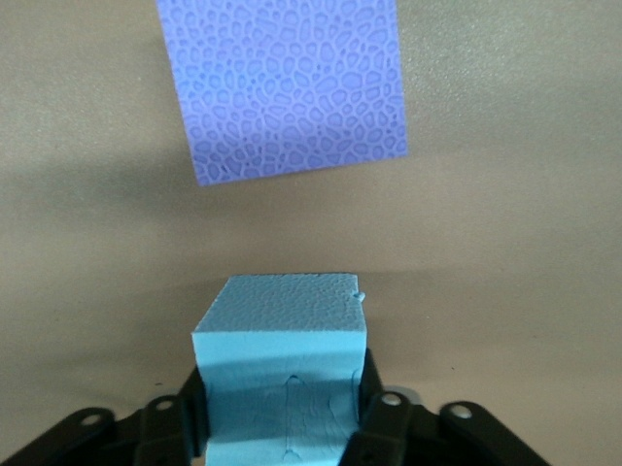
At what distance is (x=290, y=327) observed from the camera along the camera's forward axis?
0.410ft

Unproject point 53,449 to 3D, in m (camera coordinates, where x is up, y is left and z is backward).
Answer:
(-0.055, 0.066, -0.095)

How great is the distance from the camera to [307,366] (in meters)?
0.12

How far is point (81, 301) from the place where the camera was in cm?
17.9

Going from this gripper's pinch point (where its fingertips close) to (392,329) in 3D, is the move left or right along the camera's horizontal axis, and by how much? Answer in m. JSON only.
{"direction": "right", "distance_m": 0.049}

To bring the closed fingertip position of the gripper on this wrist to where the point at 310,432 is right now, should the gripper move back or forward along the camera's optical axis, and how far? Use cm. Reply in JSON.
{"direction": "back", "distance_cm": 3.4}

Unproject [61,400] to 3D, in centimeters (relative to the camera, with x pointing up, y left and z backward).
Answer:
(-8.7, 13.2, -19.5)

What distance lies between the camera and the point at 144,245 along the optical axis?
0.17 metres

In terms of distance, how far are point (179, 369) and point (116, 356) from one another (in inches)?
1.26

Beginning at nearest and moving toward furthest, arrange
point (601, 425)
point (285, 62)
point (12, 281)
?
point (285, 62), point (12, 281), point (601, 425)

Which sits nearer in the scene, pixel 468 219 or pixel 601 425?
pixel 468 219

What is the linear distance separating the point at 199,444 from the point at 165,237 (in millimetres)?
87

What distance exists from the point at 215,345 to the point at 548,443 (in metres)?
0.19

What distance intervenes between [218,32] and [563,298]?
7.20 inches

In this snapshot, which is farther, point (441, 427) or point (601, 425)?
point (601, 425)

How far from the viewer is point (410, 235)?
6.61 inches

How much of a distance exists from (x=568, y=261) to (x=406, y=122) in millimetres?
99

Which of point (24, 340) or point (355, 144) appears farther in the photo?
point (24, 340)

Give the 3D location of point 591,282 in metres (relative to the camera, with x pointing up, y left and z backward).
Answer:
(-0.022, -0.129, -0.173)

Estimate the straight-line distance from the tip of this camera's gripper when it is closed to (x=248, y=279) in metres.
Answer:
0.04

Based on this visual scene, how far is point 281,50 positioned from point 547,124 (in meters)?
0.12

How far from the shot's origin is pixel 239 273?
174 millimetres

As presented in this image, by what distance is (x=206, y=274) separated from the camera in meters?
0.17

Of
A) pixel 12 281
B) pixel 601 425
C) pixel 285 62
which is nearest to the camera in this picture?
pixel 285 62

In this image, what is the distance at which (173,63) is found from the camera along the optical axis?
9.7 centimetres

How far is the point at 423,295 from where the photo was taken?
176mm

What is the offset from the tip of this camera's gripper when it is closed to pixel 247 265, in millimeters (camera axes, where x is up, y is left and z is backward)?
(46, 20, -9)
